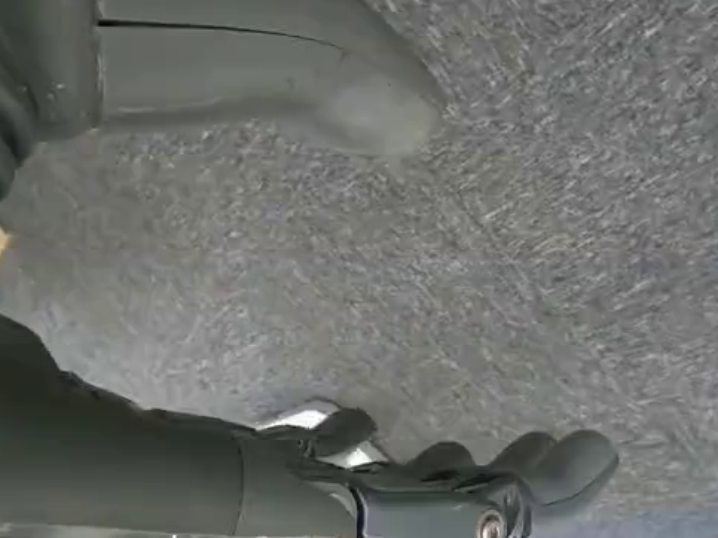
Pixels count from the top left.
Please report the distance between the lens and the surface at <437, 251>.

~87 centimetres

is the surface at <460, 256> closer than 50 centimetres to the camera
(yes/no)

no

Say the depth of the surface at <498, 373>.

~96 centimetres

The surface at <680, 153> is how far from the surface at <460, 256>?

~31 centimetres

Looking at this photo, would you say the surface at <512, 391> is nearer to the camera than the surface at <680, 153>? (yes/no)

no

Which is farther from the spot the photo was taken from, the surface at <642, 520> or the surface at <623, 201>?

the surface at <642, 520>

How far would I have to move to get from the surface at <437, 251> to the surface at <512, 391> in a straight line?

~27 centimetres

how far between the surface at <498, 373> and the surface at <623, 201>

~36 centimetres

